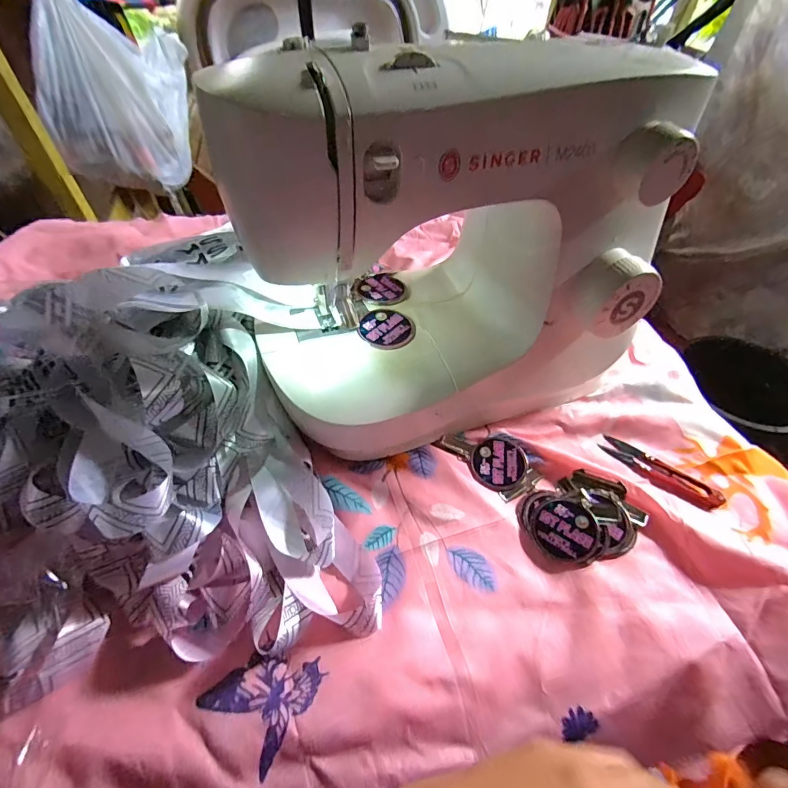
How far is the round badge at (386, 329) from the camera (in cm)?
38.0
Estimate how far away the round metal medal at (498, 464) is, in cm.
38.3
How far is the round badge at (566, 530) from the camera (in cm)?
33.9
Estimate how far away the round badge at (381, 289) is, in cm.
42.0
